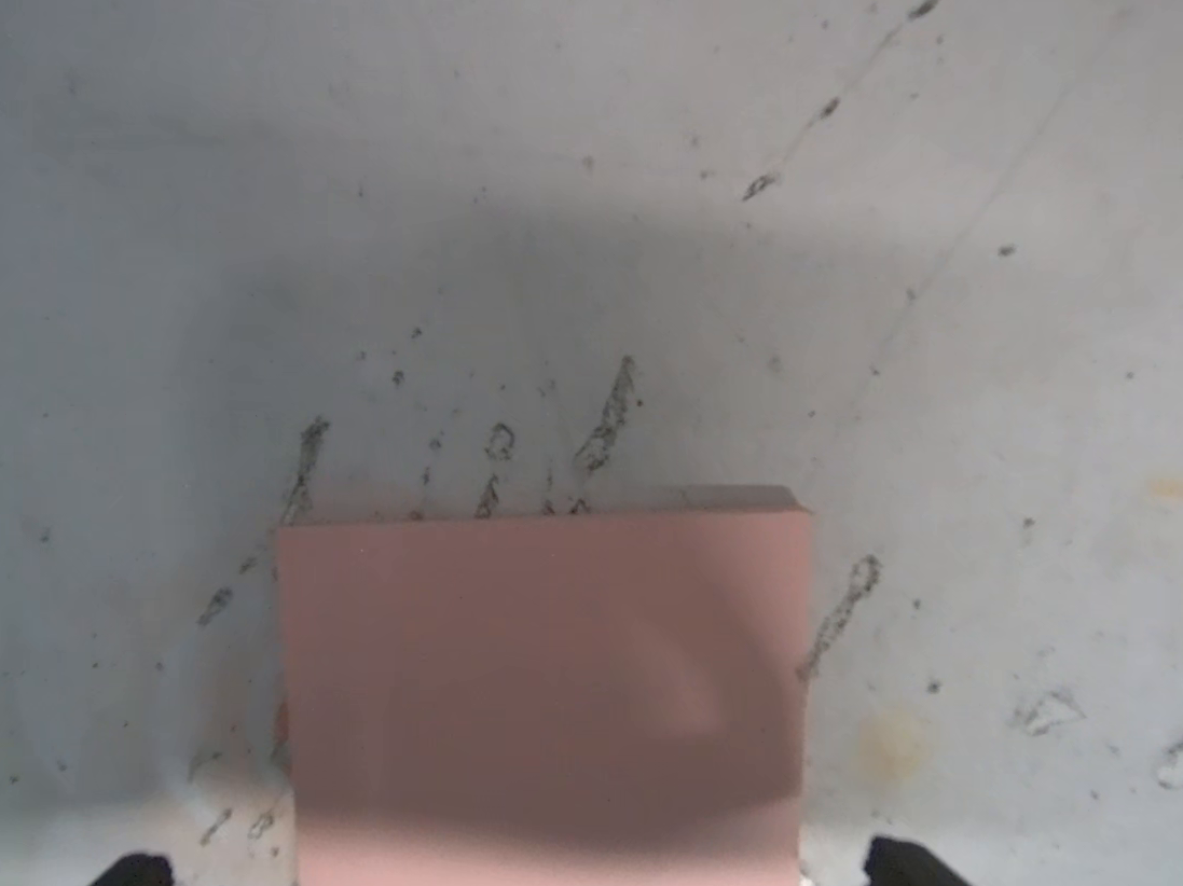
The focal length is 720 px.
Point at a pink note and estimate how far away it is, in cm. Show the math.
Pixel: (551, 695)
Edge pixels: (296, 786), (799, 766)
Size in the image = sqrt((799 - 296)^2 + (786 - 766)^2) = 503 px
Actual size ≈ 7.0 cm
Depth = focal length * actual size / size in the image = 720 * 7.0 / 503 = 10.0 cm
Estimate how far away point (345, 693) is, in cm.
9.8
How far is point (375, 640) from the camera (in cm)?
9.8
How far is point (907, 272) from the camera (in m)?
0.101
